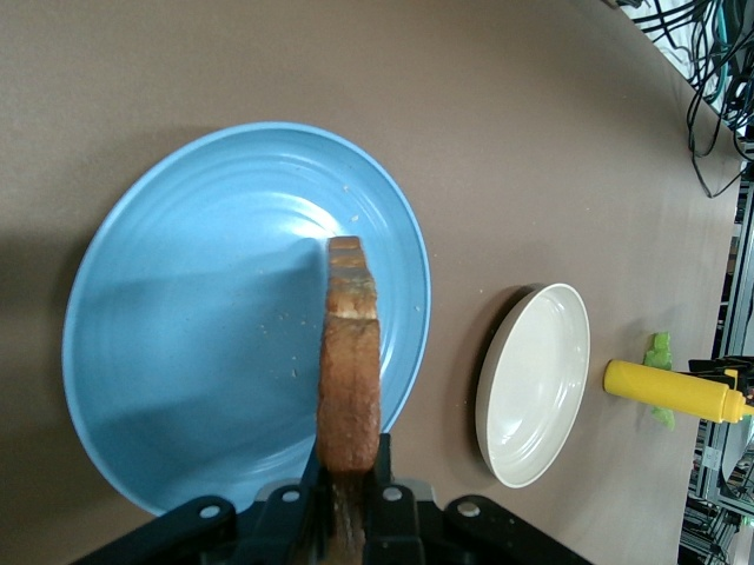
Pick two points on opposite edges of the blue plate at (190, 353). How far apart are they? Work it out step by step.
True size ≈ 19.9 cm
Opposite edges: (68, 406), (414, 220)
Size in the image = √((414 − 68)² + (406 − 220)²) = 393 px
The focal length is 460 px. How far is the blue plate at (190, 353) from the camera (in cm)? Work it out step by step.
Depth = focal length × true size ÷ size in the image = 460 × 19.9 ÷ 393 = 23.3 cm
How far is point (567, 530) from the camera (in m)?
0.63
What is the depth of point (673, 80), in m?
0.68
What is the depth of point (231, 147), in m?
0.21
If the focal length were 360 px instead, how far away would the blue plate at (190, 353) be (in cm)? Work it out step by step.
Depth = focal length × true size ÷ size in the image = 360 × 19.9 ÷ 393 = 18.2 cm
